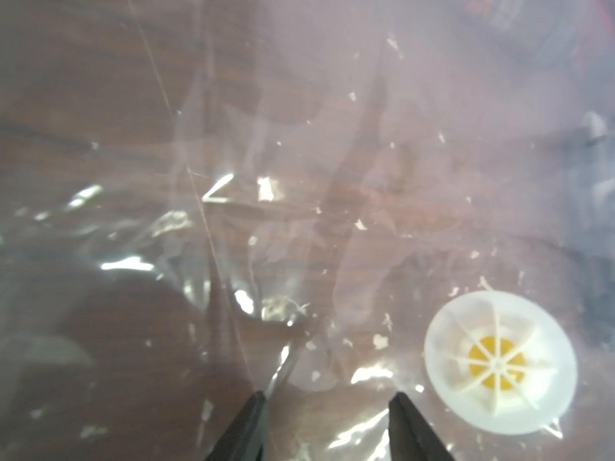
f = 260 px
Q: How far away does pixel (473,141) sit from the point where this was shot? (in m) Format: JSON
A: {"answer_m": 0.176}
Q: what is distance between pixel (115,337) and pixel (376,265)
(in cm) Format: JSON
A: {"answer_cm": 10.9}
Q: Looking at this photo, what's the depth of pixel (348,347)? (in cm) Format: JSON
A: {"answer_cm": 12.1}
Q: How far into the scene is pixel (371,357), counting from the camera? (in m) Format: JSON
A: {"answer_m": 0.125}
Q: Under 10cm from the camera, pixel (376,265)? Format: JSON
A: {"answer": false}
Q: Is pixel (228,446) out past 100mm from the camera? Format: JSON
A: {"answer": false}
